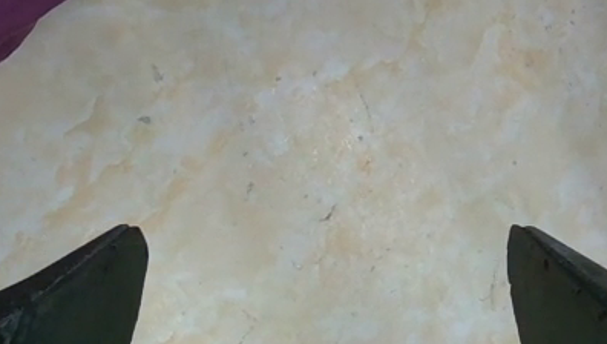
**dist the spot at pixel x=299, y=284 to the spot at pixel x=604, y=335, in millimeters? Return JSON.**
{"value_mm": 301}

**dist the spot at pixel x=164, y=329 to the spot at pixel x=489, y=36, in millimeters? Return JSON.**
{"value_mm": 266}

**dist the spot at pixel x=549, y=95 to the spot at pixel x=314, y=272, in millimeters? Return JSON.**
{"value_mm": 196}

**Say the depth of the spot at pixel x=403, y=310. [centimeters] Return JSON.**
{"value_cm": 40.9}

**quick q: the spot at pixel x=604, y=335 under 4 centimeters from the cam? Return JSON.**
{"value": false}

